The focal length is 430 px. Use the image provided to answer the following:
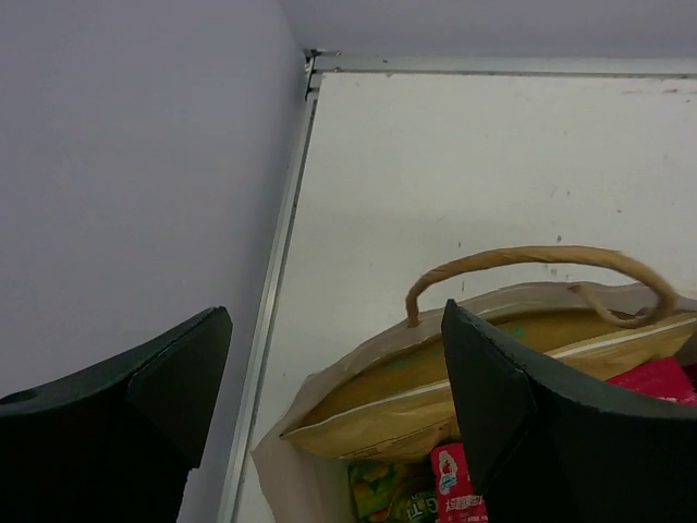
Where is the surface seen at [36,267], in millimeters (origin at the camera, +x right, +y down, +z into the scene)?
(-192, 1, 253)

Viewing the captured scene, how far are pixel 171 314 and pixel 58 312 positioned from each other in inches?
4.54

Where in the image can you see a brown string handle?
(533, 255)

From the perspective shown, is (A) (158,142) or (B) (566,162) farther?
(B) (566,162)

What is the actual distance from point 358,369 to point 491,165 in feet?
1.159

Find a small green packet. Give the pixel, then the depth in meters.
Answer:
(384, 490), 0.364 meters

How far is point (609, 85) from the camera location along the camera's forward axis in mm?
490

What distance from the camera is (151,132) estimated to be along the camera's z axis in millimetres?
333

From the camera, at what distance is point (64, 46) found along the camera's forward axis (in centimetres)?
25.4

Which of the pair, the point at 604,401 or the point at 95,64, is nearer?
the point at 604,401

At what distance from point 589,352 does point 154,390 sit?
0.198 m

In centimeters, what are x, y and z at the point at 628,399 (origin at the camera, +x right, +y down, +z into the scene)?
(4.4, 2.2, 6.8)

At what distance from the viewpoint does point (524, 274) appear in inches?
18.17

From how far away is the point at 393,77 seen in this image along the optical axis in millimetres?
551

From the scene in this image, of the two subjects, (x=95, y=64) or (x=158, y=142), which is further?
(x=158, y=142)

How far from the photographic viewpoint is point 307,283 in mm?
510

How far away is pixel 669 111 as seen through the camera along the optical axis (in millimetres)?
469

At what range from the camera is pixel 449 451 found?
27.2 centimetres

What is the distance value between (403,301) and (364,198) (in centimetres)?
13.5
